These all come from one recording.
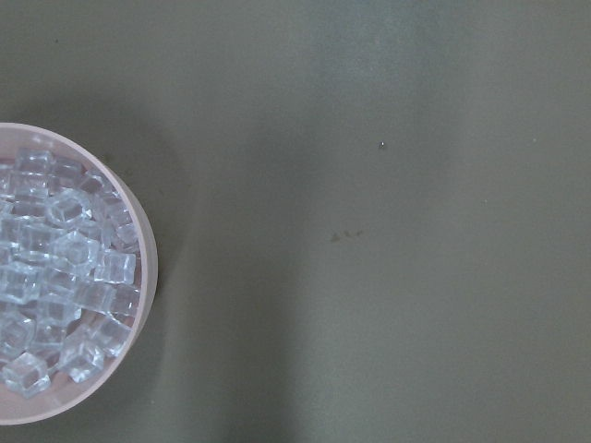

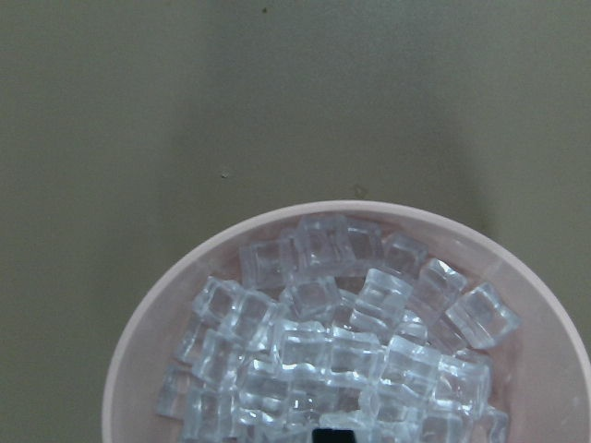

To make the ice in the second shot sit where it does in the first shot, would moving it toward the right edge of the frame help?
no

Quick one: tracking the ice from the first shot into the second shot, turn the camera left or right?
right

